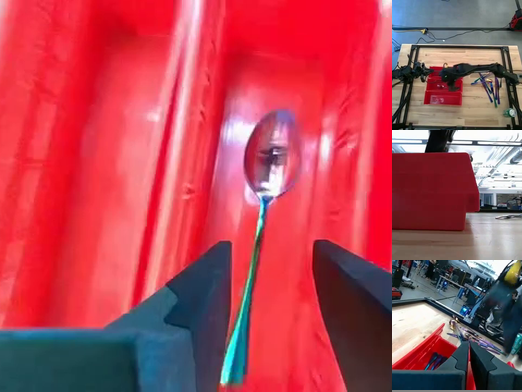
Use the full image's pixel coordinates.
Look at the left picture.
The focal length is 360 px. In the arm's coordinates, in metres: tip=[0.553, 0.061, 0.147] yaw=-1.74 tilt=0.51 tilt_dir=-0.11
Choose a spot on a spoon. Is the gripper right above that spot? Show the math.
Spoon: pixel (269, 158)
Where the gripper would land: (265, 253)
Error right in the image ≈ 0.004 m
Error up in the image ≈ 0.069 m
Image right, in the arm's axes = (cos(yaw), sin(yaw)) = (cos(-1.74), sin(-1.74)) = (-0.168, -0.986)
Image up, in the arm's axes = (-sin(yaw), cos(yaw)) = (0.986, -0.168)
Move = error right * image right + error up * image up = 0.004 * (-0.168, -0.986) + 0.069 * (0.986, -0.168) = (0.067, -0.016) m
Goal = tip + move = (0.553, 0.061) + (0.067, -0.016) = (0.620, 0.045) m
Length of the move = sqrt(0.067^2 + (-0.016)^2) = 0.069 m
Lined up (within 0.02 m)? 0.069 >= 0.02, so no
